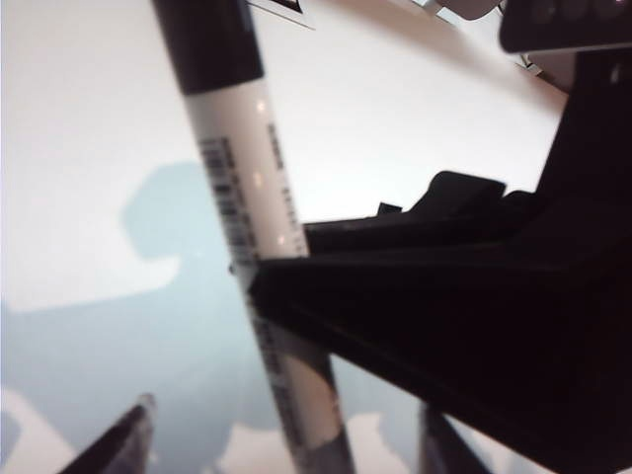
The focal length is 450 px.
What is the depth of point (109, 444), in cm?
8.3
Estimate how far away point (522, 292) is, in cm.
9.2
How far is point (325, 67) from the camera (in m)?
0.400
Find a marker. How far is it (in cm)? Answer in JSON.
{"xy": [209, 34], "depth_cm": 6.3}
